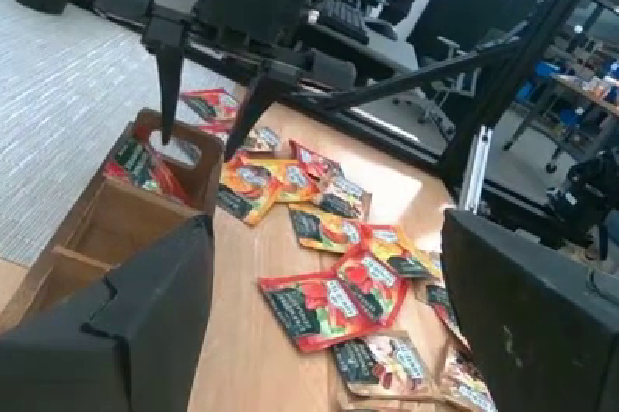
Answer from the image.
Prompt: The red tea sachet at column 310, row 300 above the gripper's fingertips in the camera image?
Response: no

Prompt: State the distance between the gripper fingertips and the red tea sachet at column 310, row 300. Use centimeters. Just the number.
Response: 27.7

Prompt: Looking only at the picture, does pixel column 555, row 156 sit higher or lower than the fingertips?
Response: higher

